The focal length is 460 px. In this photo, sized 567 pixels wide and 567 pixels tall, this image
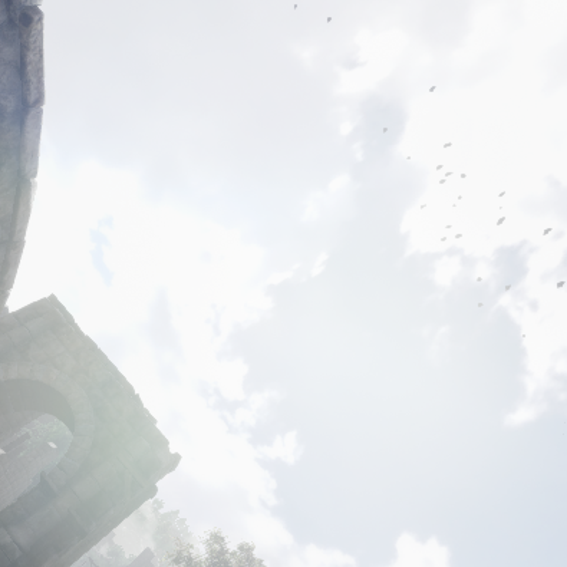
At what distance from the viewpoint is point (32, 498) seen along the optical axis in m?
12.8

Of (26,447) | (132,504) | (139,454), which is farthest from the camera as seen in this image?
(26,447)

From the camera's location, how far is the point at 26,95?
134 inches

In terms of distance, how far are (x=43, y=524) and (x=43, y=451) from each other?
2465 cm

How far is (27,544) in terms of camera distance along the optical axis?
471 inches

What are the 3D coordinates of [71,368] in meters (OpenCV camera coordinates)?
(-7.35, 3.02, 15.52)

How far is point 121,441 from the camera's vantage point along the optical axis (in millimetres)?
14591

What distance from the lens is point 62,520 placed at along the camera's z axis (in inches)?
500

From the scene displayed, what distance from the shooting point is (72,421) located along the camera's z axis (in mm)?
15327

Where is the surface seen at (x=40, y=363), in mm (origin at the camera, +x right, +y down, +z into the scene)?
(-8245, 2824, 15255)

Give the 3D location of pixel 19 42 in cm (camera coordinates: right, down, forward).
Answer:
(-172, -153, 313)

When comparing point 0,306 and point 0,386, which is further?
point 0,386

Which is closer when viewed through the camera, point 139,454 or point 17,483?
point 139,454

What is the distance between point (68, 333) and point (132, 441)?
15.2ft

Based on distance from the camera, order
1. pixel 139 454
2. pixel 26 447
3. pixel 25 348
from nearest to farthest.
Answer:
pixel 139 454 → pixel 25 348 → pixel 26 447

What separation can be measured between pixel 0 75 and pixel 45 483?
43.8ft

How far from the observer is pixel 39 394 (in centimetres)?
1554

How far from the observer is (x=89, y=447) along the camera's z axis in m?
14.1

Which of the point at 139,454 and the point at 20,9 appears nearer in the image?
the point at 20,9

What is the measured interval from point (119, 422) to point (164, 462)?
202cm

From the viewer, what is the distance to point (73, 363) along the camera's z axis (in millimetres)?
15640

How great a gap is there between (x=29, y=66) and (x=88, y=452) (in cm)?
1347

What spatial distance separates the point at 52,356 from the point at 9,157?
13.7 m
